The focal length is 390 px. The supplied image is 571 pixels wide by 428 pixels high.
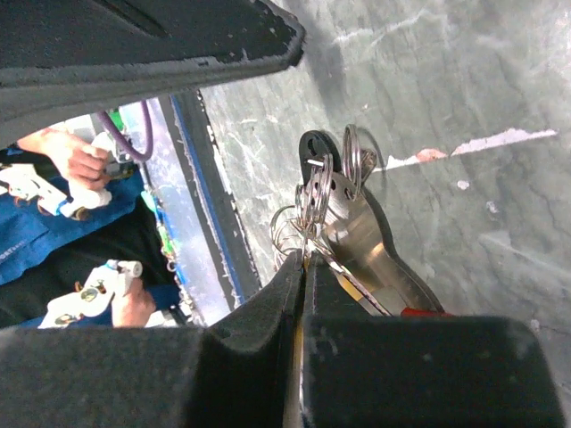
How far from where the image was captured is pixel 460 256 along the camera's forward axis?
0.10 meters

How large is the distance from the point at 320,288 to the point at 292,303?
0.01 m

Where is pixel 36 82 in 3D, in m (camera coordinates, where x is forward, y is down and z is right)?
(0.087, -0.028, -0.053)

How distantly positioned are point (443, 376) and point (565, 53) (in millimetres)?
63

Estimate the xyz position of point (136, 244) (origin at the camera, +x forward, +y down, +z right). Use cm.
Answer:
(104.3, 7.9, -38.3)

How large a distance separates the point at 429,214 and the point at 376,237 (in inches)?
1.09

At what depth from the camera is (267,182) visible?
20.5 cm

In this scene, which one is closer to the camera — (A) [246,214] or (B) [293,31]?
(B) [293,31]

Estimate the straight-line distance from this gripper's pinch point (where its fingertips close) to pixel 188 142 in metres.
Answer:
0.21

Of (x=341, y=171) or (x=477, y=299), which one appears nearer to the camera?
(x=477, y=299)

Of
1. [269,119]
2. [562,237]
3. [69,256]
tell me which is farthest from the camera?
[69,256]

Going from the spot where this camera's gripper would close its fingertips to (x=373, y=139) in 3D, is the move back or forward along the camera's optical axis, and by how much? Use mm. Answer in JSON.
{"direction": "back", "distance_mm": 33}

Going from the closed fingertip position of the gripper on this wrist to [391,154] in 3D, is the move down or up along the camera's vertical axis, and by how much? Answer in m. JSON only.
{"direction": "up", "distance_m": 0.035}

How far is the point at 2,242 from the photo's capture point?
92.0 centimetres

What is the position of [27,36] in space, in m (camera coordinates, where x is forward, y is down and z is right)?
(0.091, -0.039, -0.057)

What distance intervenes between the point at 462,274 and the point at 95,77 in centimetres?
10.3

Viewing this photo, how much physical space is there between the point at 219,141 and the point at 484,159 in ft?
0.65

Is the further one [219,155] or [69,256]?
[69,256]

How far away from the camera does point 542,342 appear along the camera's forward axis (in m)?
0.08

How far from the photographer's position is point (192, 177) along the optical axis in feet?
1.14

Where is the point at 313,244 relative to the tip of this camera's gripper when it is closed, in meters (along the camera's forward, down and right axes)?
(0.008, -0.006, 0.002)

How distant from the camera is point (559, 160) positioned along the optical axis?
6.8 cm

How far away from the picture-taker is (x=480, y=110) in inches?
3.15

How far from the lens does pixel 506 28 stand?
7.0 cm

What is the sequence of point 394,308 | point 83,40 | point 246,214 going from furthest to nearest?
1. point 246,214
2. point 394,308
3. point 83,40

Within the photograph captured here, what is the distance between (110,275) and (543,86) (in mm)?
964

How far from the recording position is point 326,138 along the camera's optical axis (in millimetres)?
139
